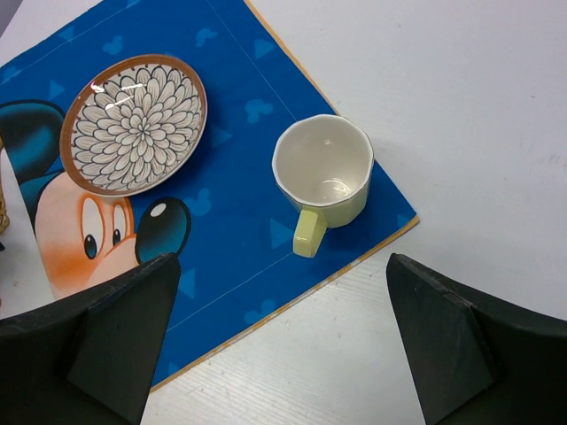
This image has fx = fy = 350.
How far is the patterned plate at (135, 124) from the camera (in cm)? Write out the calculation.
True span ≈ 20.2 cm
Edges: (74, 181), (193, 71)
Span in the image = sqrt((193 - 74)^2 + (181 - 71)^2) = 162 px
Depth = focal length * true span / span in the image = 350 * 20.2 / 162 = 43.6 cm
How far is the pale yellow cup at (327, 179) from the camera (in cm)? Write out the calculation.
True span ≈ 10.5 cm
Edges: (312, 117), (339, 226)
Span in the image = sqrt((339 - 312)^2 + (226 - 117)^2) = 112 px
Depth = focal length * true span / span in the image = 350 * 10.5 / 112 = 32.8 cm
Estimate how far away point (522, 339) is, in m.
0.06
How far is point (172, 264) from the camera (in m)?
0.14
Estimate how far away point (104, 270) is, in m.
0.42
